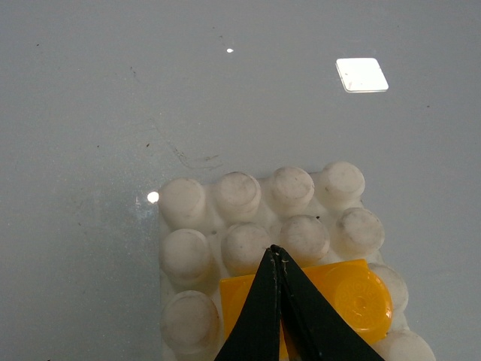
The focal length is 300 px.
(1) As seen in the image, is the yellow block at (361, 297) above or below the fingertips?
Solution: below
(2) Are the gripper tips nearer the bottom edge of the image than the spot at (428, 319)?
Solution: no
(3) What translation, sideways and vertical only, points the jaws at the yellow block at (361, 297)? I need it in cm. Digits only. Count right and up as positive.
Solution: [+3.0, -1.1]
